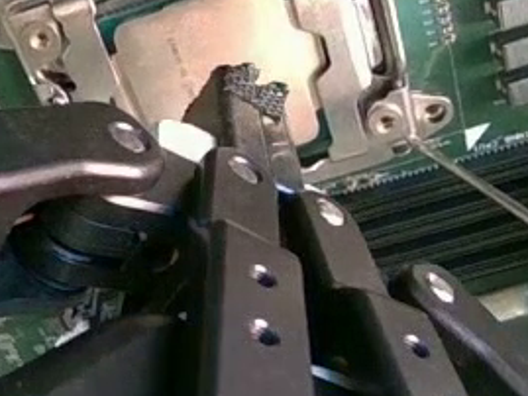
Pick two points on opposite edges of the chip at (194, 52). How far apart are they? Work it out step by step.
True span ~ 4.7 cm
Endpoints: (115, 46), (322, 63)
Apparent span = sqrt((322 - 115)**2 + (63 - 46)**2) = 208 px
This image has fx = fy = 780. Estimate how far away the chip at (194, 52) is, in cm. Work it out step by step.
Distance from the camera = focal length * true span / apparent span = 780 * 4.7 / 208 = 17.6 cm
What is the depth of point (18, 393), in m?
0.07
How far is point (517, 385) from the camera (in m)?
0.10
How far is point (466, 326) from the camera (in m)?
0.11
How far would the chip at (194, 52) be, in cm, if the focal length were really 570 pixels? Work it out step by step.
Distance from the camera = focal length * true span / apparent span = 570 * 4.7 / 208 = 12.9 cm
